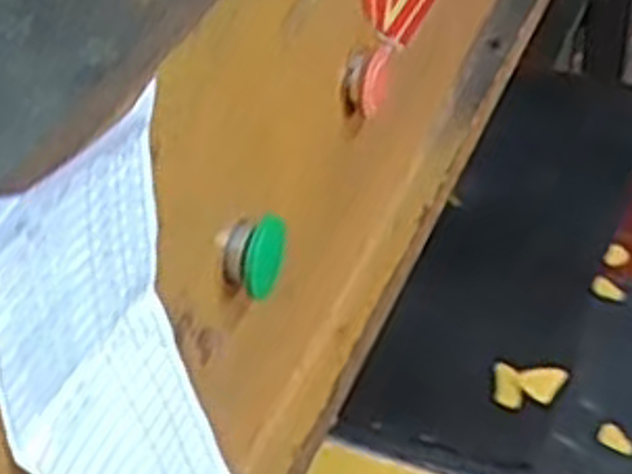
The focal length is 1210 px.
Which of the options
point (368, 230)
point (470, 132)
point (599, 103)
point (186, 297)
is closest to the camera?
point (186, 297)

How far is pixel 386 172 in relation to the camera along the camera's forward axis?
29.47 inches

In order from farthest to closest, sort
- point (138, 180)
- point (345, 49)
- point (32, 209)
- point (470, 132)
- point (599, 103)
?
1. point (599, 103)
2. point (470, 132)
3. point (345, 49)
4. point (138, 180)
5. point (32, 209)

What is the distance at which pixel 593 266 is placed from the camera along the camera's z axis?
2.839 ft

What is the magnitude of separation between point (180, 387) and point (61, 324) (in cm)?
8.4

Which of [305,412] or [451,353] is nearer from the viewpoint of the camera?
[305,412]

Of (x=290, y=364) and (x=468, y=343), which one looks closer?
(x=290, y=364)

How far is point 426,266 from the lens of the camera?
830 millimetres

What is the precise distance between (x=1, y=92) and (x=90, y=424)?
13.6cm

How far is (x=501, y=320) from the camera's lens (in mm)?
807

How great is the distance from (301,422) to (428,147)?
22.9cm

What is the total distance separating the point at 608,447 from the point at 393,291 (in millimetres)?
161

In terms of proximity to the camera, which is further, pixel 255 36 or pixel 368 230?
pixel 368 230

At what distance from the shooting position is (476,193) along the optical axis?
35.87 inches

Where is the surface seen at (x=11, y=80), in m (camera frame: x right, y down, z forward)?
(-0.122, -0.063, 0.481)

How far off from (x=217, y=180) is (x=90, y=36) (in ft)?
0.266

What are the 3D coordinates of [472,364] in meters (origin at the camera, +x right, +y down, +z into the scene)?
(0.101, 0.082, 0.784)

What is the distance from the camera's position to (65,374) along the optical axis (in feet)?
1.407

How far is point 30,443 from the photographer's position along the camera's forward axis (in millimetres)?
412

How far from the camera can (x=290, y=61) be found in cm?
57.4

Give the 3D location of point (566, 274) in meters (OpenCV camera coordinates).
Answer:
(0.175, 0.026, 0.852)

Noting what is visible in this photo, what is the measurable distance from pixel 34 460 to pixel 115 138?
0.370ft

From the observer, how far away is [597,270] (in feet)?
2.831
